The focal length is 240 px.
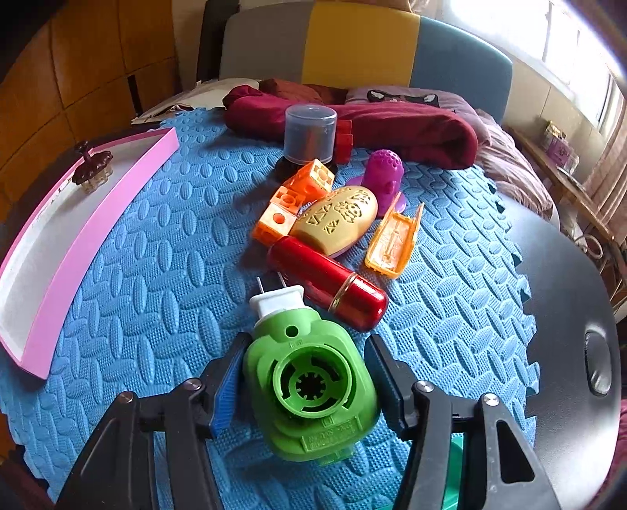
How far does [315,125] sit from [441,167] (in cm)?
17.8

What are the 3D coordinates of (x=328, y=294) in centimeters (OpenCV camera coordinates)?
(1.0, 1.1, 12.1)

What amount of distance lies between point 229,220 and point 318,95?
0.575 meters

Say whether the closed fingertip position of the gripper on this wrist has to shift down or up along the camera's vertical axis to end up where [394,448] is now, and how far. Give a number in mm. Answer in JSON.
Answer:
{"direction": "down", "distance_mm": 55}

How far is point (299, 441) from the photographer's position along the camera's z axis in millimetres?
71

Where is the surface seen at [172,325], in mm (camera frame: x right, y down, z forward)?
(-81, 31, 125)

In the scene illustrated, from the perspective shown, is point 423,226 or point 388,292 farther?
point 423,226

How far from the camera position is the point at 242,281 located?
0.146m

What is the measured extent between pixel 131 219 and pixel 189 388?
0.184m

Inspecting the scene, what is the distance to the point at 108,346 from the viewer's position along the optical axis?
0.368ft

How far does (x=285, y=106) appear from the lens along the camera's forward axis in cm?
24.0

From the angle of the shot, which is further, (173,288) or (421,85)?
(421,85)

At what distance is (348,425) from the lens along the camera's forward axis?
7.5cm

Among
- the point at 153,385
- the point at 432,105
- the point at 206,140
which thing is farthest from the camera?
the point at 432,105

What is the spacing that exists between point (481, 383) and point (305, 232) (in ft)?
0.490

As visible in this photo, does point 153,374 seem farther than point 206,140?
No

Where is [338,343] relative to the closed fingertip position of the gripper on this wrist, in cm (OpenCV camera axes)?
(1.1, -1.0, -3.9)

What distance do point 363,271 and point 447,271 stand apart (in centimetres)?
7.0

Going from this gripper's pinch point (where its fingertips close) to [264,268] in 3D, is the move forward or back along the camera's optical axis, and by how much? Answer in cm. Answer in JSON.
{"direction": "forward", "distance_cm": 2.3}

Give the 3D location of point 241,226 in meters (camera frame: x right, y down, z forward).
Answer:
(-0.050, -0.036, 0.172)

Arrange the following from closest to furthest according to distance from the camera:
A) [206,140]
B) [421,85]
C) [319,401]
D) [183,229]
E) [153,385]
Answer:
[319,401] < [153,385] < [183,229] < [206,140] < [421,85]

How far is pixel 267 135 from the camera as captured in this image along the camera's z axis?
24.5 centimetres

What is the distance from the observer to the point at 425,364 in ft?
0.404

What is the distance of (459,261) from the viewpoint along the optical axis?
0.555ft

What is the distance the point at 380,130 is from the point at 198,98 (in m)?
0.505

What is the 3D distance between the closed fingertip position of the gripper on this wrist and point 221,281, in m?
0.067

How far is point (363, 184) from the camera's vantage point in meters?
0.187
